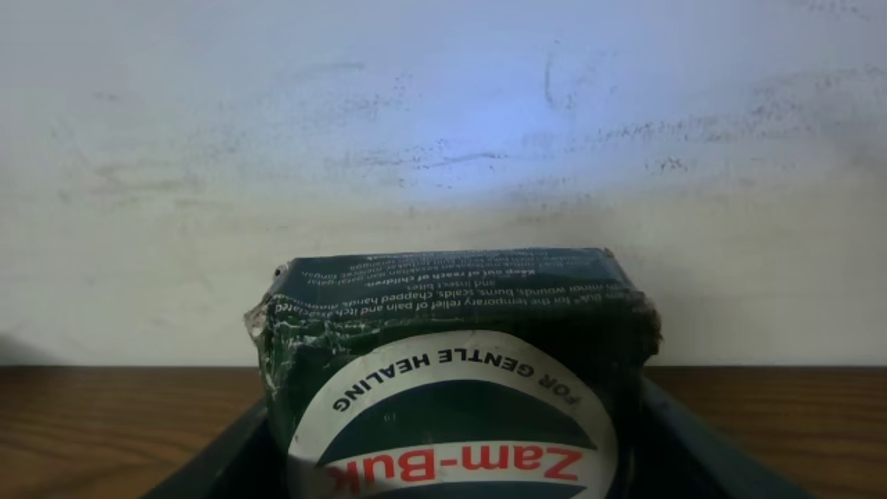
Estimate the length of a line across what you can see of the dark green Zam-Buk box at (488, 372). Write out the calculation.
Physical span ≈ 5.7 cm
Edges: (261, 372), (639, 372)
Span in the image = 639 − 261 = 378 px
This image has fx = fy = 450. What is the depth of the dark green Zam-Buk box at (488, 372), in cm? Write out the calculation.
Distance = focal length × physical span / span in the image = 450 × 5.7 / 378 = 6.8 cm
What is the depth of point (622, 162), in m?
0.164
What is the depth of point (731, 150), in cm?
15.7
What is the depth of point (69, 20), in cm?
16.6
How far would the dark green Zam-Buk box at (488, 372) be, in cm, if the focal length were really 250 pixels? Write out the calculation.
Distance = focal length × physical span / span in the image = 250 × 5.7 / 378 = 3.8 cm
